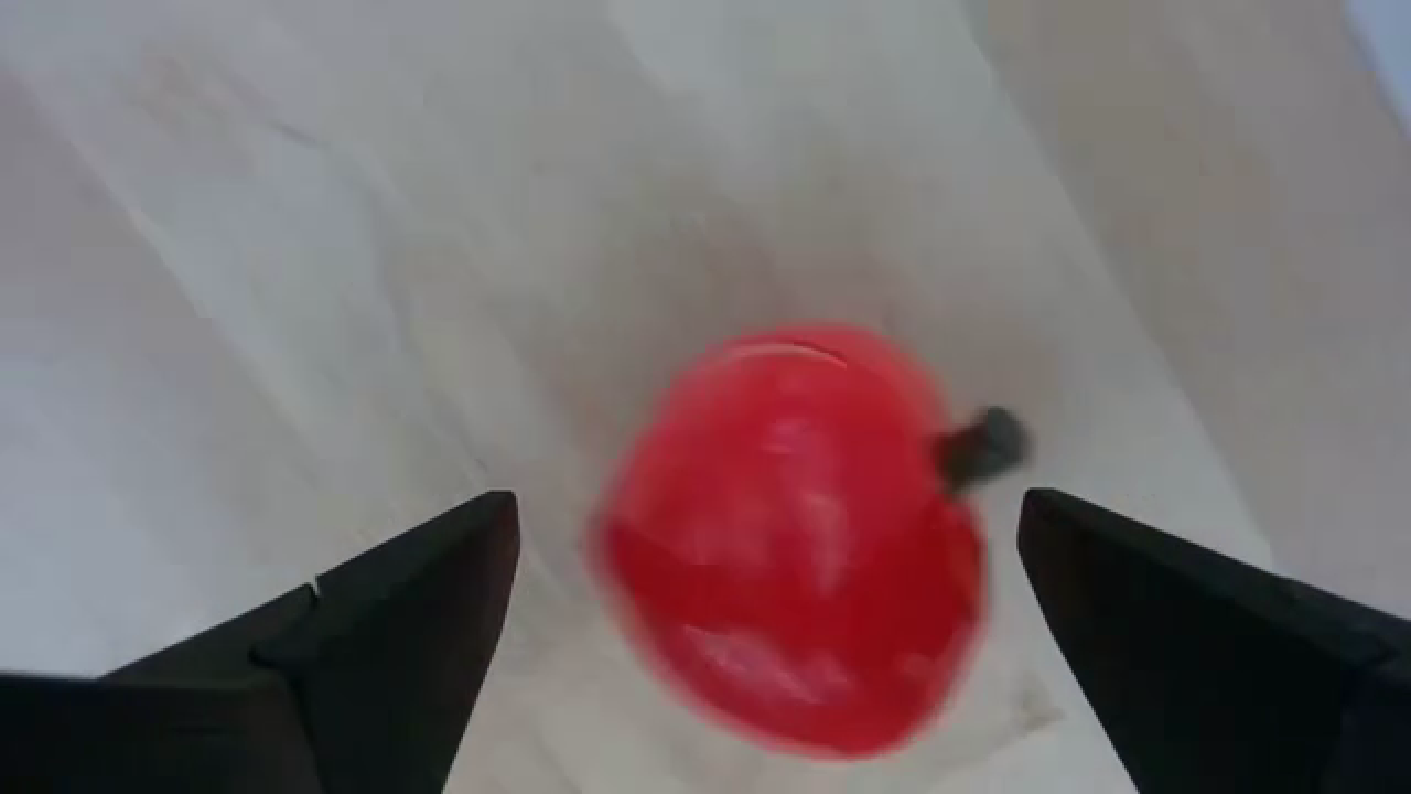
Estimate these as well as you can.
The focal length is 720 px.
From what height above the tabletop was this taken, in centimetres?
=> 12.3 centimetres
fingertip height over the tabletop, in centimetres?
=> 2.1 centimetres
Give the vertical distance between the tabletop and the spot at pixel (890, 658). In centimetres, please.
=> 4.5 centimetres
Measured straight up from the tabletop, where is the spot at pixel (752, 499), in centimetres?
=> 4.1 centimetres
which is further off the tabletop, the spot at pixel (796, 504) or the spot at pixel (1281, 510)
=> the spot at pixel (796, 504)
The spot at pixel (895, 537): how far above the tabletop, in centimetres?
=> 4.3 centimetres
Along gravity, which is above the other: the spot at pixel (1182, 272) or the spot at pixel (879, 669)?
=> the spot at pixel (879, 669)
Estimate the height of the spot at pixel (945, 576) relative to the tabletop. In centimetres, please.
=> 4.2 centimetres
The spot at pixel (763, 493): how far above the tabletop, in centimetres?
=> 4.1 centimetres
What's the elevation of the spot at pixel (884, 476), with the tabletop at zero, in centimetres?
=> 4.1 centimetres
